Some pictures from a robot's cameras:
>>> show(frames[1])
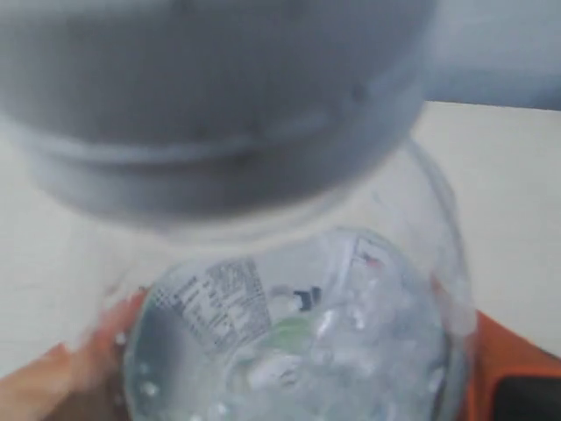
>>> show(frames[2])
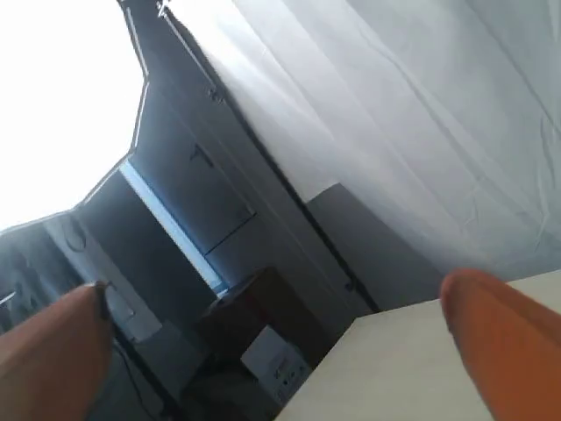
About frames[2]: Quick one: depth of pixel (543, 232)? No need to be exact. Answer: Close to 32 inches.
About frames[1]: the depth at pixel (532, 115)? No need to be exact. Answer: Looks like 24 inches.
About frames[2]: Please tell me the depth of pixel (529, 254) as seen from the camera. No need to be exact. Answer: It's 33 inches away.
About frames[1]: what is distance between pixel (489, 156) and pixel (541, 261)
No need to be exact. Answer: roughly 6 inches
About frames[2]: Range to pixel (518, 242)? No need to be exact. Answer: About 33 inches.
